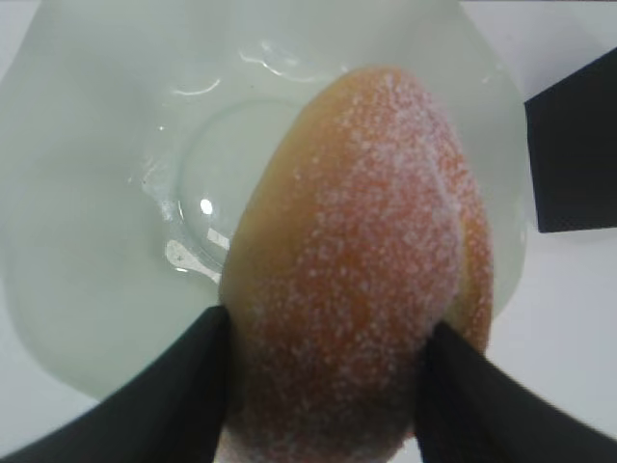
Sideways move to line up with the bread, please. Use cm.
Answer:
0.8 cm to the right.
